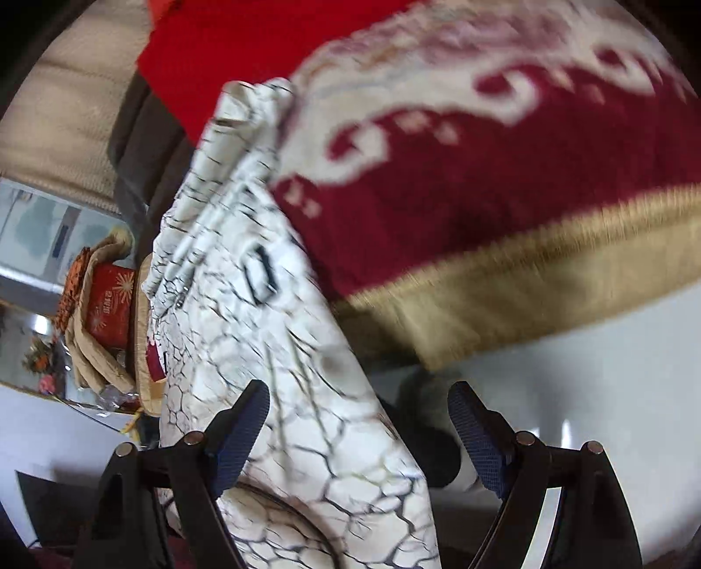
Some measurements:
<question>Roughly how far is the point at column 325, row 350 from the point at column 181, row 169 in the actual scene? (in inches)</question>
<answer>29.5 inches</answer>
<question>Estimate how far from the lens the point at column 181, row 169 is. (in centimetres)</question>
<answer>57.1 centimetres</answer>
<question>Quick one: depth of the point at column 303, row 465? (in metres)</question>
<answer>0.157 metres</answer>
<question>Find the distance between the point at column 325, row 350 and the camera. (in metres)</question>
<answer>0.168 metres</answer>
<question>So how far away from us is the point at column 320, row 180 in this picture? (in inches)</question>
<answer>6.9 inches</answer>
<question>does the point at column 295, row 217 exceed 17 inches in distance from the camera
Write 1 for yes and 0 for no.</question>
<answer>0</answer>
